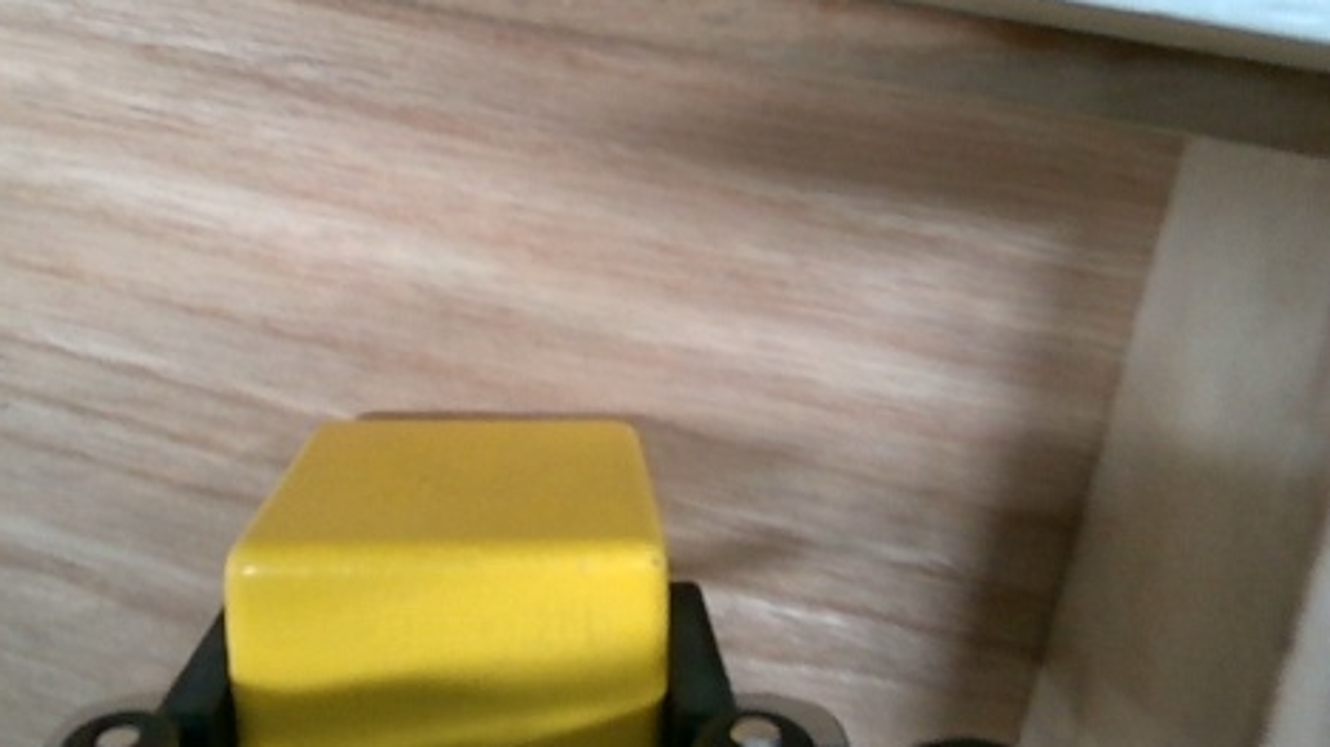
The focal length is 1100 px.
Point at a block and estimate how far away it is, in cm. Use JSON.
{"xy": [447, 674], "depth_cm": 12.5}
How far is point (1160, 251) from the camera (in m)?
0.16
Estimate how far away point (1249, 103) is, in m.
0.12
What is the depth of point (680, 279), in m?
0.17
